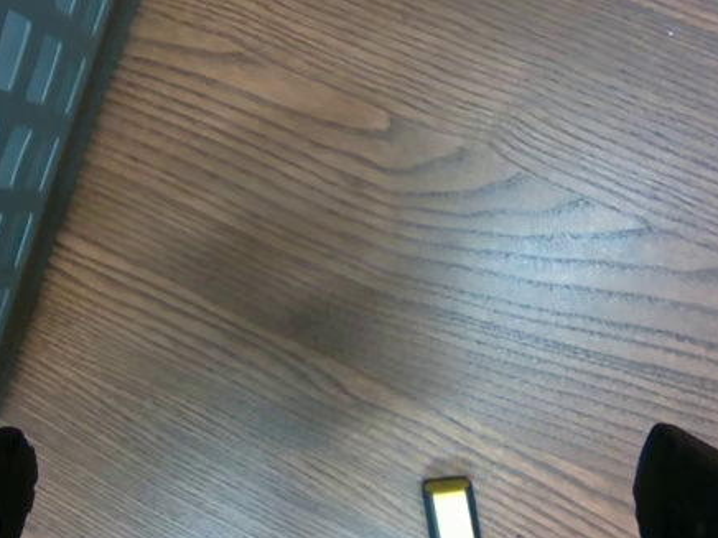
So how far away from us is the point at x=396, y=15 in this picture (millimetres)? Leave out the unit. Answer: 266
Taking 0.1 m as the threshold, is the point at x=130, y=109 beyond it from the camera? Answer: Yes.
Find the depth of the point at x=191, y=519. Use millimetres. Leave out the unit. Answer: 280
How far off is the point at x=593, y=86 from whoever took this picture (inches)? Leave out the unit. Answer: 10.5
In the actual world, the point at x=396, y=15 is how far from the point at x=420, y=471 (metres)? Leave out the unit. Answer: 0.230
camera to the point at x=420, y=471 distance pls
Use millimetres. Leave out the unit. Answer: 276
